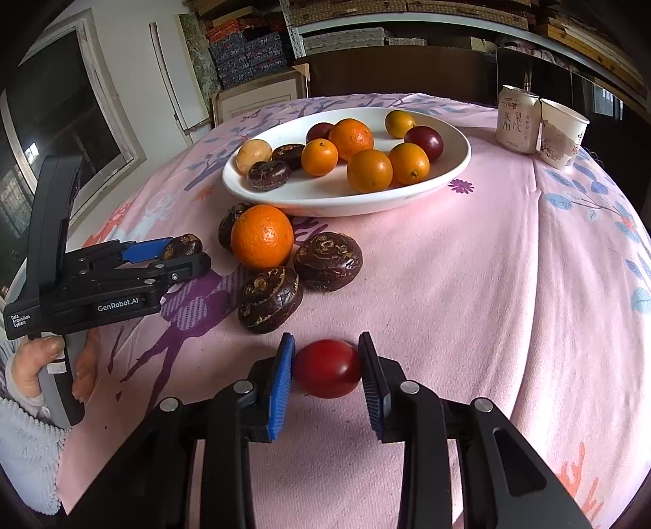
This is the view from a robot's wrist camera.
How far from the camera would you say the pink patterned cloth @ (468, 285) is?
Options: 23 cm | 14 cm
14 cm
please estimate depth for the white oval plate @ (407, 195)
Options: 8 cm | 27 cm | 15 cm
15 cm
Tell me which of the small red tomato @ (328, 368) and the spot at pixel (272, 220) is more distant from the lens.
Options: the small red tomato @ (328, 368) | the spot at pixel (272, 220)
the spot at pixel (272, 220)
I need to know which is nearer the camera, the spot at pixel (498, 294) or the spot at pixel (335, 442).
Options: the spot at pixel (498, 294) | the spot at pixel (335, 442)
the spot at pixel (335, 442)
